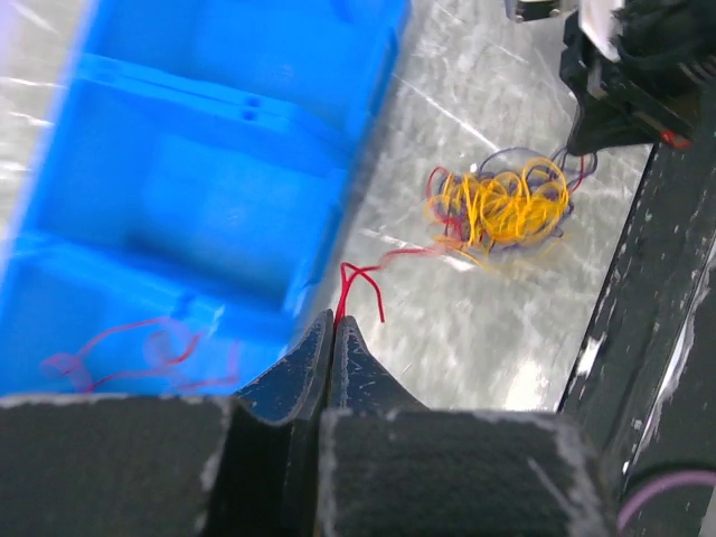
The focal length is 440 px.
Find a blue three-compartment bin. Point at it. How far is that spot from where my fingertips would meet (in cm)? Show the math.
Where the fingertips would meet: at (339, 323), depth ≈ 14.9 cm
Blue three-compartment bin: at (190, 185), depth ≈ 44.7 cm
Ahead = object depth - fingertip depth = 44.7 - 14.9 = 29.8 cm
Right of the fingertips ≈ -16.4 cm
Down from the fingertips ≈ -10.6 cm
Total distance = √(ahead² + right² + down²) = √(29.8² + (-16.4)² + (-10.6)²) = 35.6 cm
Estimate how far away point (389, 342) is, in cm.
39.6
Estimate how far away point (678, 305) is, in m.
0.349
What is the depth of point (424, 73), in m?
0.407
